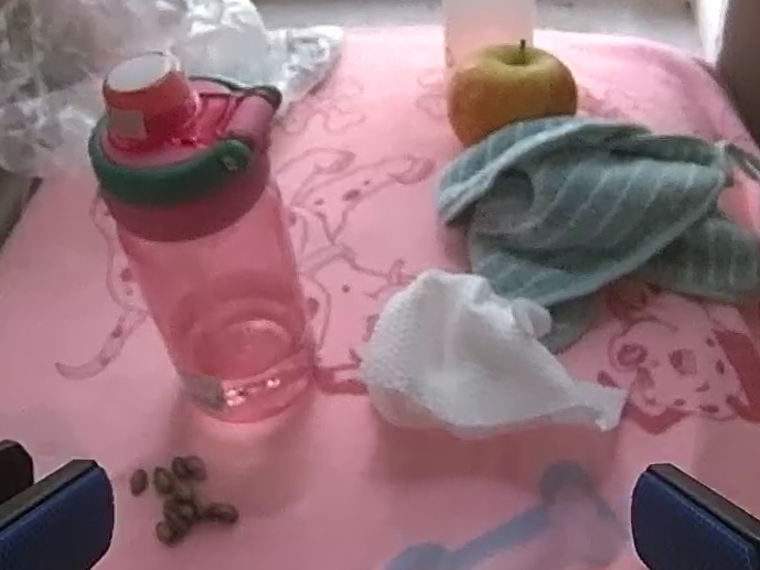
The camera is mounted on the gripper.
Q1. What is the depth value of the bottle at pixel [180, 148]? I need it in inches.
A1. 11.7 inches.

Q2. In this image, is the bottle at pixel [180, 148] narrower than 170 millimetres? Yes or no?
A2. Yes.

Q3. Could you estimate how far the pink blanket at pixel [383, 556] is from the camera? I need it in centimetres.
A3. 35.3 centimetres.

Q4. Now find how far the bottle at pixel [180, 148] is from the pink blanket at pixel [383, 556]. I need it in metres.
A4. 0.194 metres.

